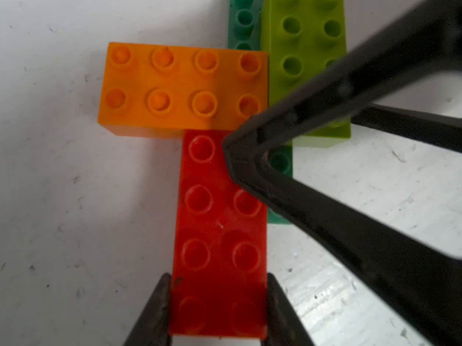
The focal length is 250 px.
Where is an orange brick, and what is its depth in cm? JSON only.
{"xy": [182, 89], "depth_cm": 9.6}
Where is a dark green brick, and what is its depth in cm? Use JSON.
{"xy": [242, 6], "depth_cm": 12.3}
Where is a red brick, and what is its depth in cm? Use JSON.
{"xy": [220, 234], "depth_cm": 8.5}
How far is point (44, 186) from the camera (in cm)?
12.1
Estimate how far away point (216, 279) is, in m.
0.082
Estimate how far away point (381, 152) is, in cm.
13.5
